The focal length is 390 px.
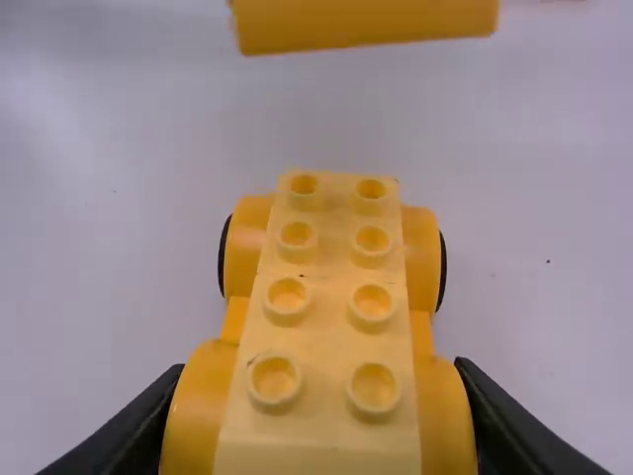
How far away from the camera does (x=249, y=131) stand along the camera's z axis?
18.7 cm

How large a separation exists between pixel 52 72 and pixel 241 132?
132mm

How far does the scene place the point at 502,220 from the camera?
151 mm

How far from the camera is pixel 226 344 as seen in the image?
79mm

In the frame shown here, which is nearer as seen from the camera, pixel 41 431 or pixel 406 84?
pixel 41 431

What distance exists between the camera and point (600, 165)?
0.582ft

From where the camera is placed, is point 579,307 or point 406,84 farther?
point 406,84

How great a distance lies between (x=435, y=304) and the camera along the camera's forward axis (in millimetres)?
98

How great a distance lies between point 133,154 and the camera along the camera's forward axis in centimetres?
17.2

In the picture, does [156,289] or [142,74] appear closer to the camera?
[156,289]

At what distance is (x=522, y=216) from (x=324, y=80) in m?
0.135

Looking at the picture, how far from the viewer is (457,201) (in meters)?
0.157

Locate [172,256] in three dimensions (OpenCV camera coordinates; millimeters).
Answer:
(-50, 5, 134)

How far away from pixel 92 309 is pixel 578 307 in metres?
0.154

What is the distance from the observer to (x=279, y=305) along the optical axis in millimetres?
75

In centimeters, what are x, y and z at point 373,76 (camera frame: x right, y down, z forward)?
(3.3, -9.8, 23.0)

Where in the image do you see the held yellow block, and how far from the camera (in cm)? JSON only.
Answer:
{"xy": [365, 21], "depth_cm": 4.6}

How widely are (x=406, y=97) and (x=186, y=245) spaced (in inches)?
5.79
